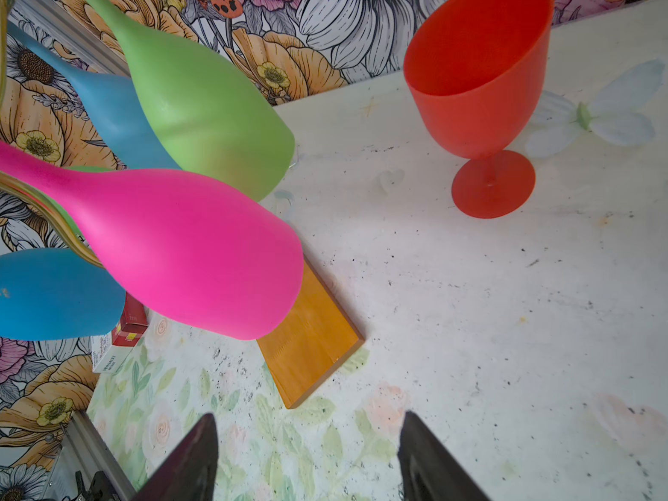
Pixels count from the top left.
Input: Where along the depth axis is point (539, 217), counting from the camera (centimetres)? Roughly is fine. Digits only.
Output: 29
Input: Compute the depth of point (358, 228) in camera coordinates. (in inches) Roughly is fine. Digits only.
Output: 15
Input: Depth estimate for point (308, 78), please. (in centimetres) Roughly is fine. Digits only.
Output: 53
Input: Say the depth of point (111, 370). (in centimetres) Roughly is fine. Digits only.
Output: 56
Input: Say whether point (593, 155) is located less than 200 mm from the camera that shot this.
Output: No
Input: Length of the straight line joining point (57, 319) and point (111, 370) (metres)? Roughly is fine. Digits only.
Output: 0.47
